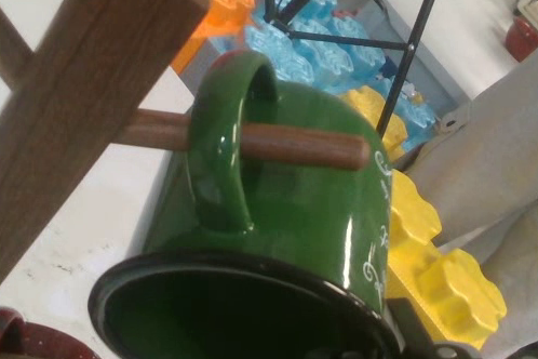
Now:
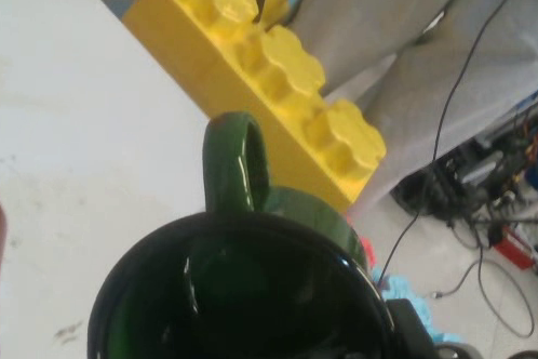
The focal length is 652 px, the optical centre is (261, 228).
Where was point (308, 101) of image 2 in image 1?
[422, 249]
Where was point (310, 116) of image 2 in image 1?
[423, 264]
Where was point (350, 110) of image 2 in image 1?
[467, 263]
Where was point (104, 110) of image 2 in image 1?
hidden
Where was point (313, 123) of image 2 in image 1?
[426, 273]
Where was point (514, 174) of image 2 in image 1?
out of view
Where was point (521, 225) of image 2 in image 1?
out of view
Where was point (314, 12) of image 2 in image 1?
[434, 160]
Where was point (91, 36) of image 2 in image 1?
hidden
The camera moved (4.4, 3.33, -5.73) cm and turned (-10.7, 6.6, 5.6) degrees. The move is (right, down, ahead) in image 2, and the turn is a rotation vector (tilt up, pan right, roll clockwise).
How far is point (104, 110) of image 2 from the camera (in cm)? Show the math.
In image 1: hidden, so can't triangulate
Estimated depth ≈ 61.5 cm
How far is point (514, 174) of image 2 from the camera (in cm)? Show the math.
In image 1: out of view, so can't triangulate
Estimated depth ≈ 221.7 cm
